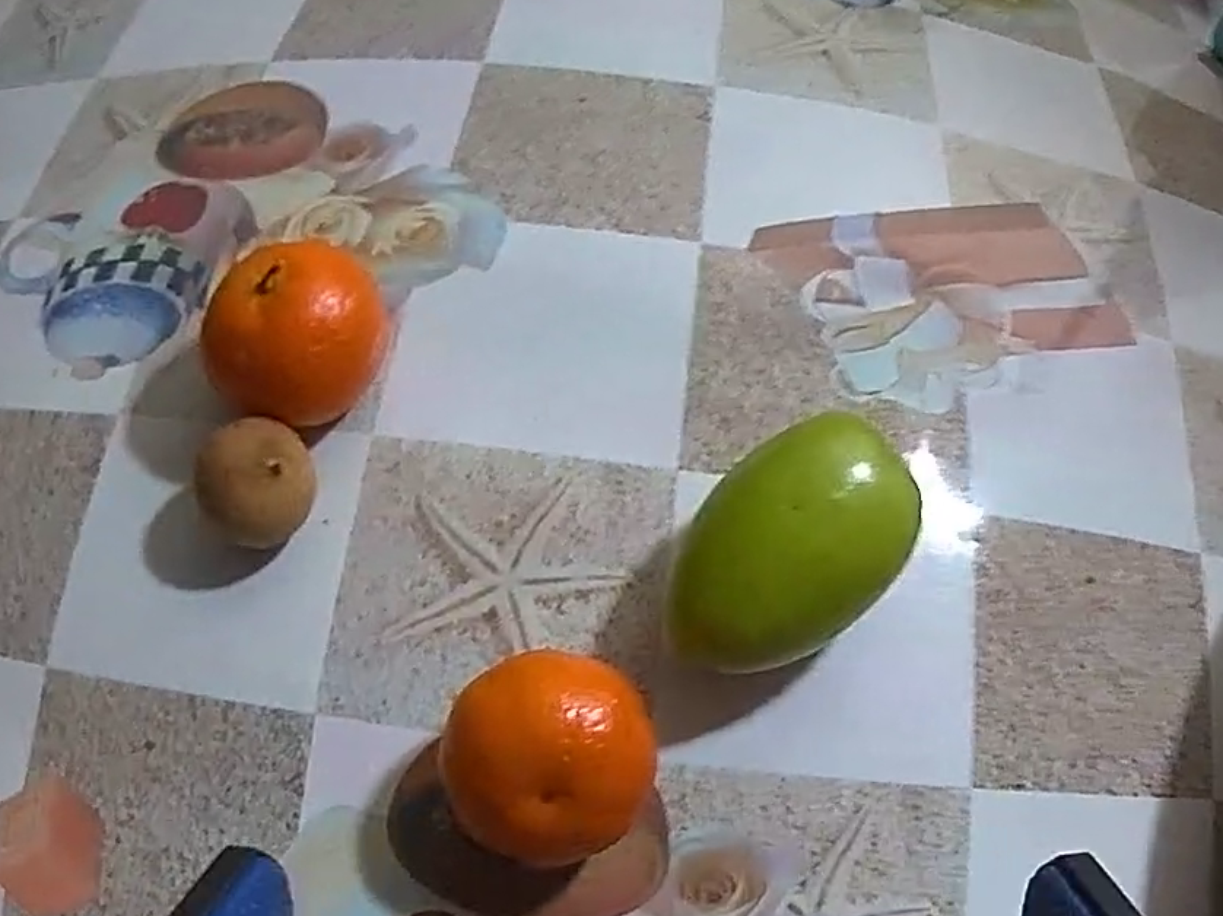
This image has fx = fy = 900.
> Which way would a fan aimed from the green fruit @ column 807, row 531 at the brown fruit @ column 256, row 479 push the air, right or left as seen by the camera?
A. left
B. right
A
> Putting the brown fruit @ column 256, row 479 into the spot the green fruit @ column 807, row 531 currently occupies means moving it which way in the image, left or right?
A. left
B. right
B
